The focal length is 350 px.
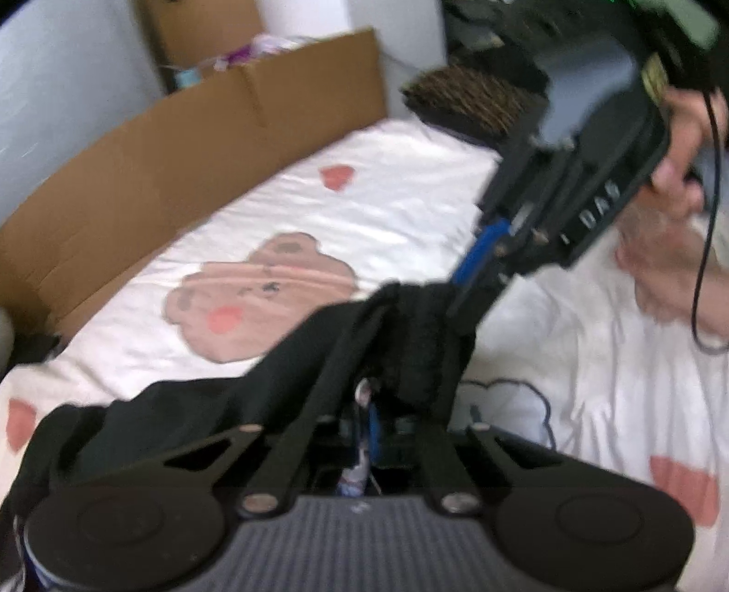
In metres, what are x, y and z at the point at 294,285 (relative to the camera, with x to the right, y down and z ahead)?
(-0.066, -0.010, 0.315)

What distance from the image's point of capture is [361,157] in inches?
19.27

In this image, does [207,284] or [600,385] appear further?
[207,284]

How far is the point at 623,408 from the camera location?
185mm

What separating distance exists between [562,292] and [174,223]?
55.4cm

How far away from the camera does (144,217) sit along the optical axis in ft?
1.506

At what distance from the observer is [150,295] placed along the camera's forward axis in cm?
35.2

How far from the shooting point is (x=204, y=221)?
1.473ft

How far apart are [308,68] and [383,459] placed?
59.6 centimetres

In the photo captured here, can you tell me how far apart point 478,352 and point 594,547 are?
8.32 inches

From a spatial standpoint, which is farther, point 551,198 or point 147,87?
point 147,87

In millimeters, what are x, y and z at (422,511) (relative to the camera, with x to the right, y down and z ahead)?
(11, 39, 52)

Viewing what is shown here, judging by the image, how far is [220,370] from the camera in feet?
0.866

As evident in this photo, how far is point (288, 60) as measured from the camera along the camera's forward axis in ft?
1.499

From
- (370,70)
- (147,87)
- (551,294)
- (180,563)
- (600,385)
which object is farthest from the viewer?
(370,70)

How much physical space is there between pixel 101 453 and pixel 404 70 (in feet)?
2.526

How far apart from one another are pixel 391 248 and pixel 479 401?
0.171m

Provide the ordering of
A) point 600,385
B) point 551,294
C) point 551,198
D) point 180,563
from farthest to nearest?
point 551,294 > point 600,385 > point 551,198 > point 180,563

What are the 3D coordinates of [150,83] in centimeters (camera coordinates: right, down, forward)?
(-34.3, -35.2, 39.2)

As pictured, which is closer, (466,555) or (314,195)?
(466,555)

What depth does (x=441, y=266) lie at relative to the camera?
0.304 m

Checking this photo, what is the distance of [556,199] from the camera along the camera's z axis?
137mm
